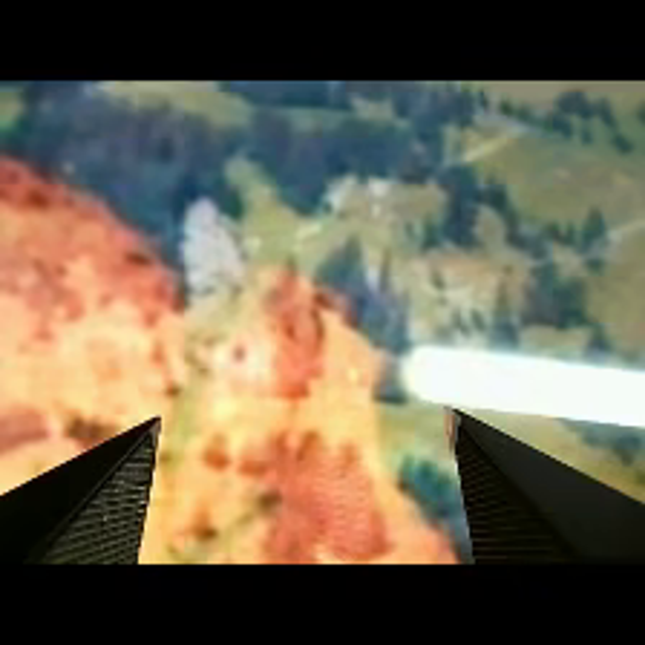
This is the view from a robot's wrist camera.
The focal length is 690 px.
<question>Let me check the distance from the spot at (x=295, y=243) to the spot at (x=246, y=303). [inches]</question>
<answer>1.4 inches</answer>
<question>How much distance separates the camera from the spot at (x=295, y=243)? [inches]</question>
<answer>12.3 inches</answer>
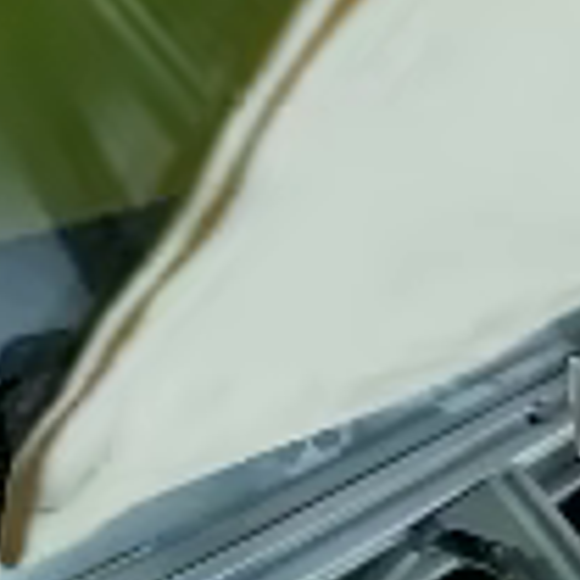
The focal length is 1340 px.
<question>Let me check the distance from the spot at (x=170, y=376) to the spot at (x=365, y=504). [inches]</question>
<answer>5.7 inches</answer>
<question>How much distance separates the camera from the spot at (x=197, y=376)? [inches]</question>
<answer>12.3 inches</answer>
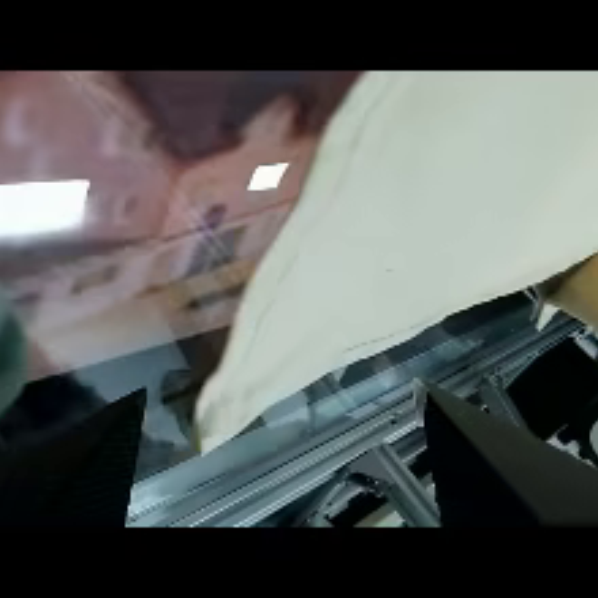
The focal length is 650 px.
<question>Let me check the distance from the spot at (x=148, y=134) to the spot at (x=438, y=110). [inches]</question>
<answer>4.4 inches</answer>
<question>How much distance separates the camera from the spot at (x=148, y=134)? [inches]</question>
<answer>6.9 inches</answer>
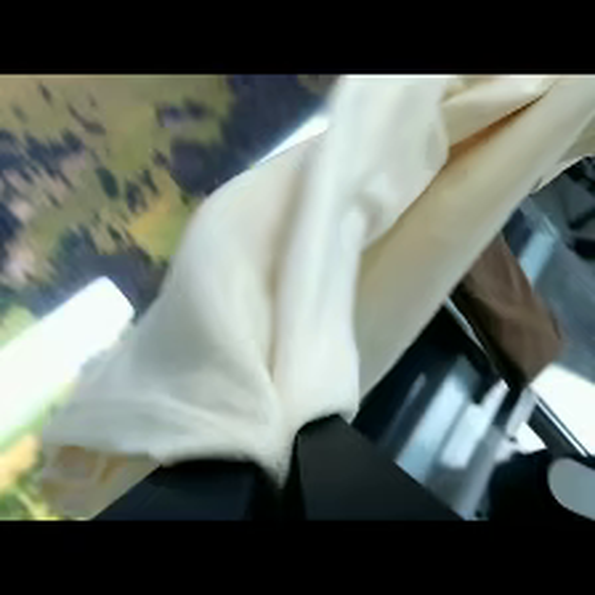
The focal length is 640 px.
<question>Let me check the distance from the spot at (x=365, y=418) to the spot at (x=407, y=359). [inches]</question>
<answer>4.3 inches</answer>
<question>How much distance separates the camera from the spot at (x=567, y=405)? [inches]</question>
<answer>35.8 inches</answer>
